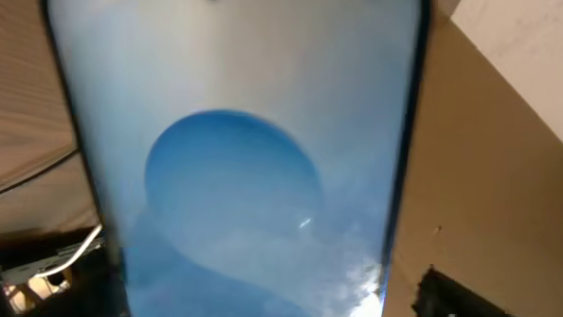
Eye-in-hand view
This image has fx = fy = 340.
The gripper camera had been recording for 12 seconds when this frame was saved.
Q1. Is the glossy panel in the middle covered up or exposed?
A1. Exposed

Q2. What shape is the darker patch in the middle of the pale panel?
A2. Roughly round

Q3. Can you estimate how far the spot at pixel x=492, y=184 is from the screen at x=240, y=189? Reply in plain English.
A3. Estimated: 79 cm.

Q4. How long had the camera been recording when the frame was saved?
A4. 12 seconds

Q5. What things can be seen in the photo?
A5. A glossy blue panel with dark edges, a brown surface, brown fabric-like material, a white cable and a thin dark cord

